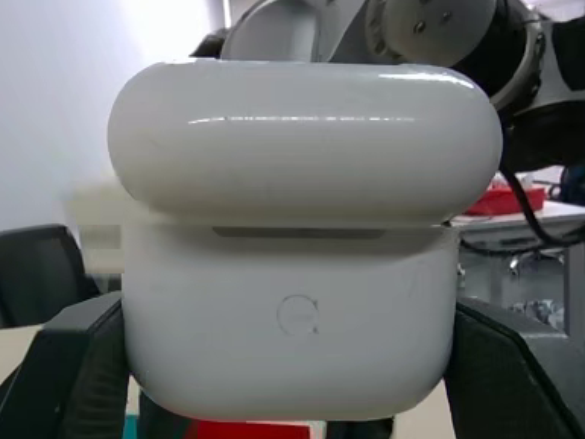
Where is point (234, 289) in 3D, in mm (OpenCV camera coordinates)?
(-8, 10, 85)

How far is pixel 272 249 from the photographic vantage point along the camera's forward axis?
85 mm

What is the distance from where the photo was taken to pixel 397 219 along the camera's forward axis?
8.2 centimetres

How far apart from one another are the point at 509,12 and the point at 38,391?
264 mm

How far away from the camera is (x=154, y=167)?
0.076m

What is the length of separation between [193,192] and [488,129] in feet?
0.131

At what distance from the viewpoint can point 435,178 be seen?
3.12 inches

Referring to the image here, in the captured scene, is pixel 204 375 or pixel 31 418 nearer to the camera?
pixel 31 418

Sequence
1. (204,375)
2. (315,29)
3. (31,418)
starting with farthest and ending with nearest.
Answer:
1. (315,29)
2. (204,375)
3. (31,418)

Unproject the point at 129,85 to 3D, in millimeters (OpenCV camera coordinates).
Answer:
(-22, -18, 81)

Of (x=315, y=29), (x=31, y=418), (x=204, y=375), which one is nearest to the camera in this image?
(x=31, y=418)

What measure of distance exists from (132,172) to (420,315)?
0.044 metres

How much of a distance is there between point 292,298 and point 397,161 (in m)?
0.024

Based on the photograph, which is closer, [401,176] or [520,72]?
[401,176]

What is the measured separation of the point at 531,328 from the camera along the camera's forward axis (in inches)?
3.22

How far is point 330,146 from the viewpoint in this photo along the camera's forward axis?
77 mm

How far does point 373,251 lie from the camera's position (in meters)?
0.086

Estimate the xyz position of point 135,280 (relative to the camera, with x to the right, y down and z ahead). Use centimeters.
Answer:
(-2.3, 0.9, 8.6)

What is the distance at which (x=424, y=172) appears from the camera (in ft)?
0.258

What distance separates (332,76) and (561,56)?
255mm

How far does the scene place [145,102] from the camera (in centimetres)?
7.8

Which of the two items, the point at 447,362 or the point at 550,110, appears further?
the point at 550,110
